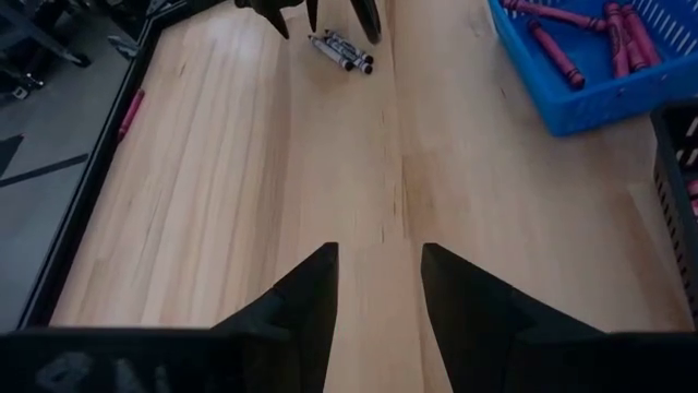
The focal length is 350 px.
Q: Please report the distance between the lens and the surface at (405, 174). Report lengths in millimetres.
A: Roughly 283 mm.
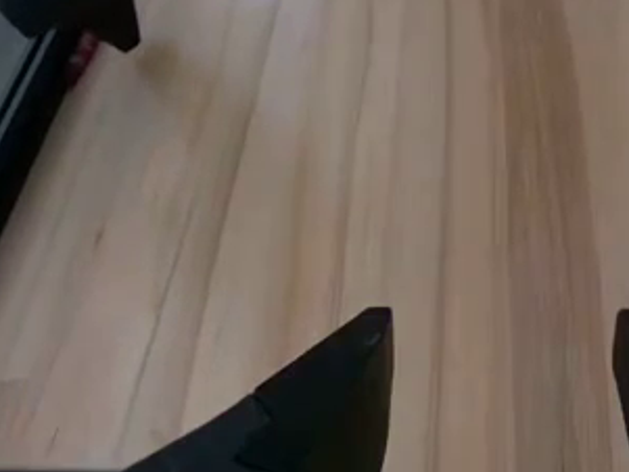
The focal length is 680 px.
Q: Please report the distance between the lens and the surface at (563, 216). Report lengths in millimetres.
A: Roughly 209 mm.
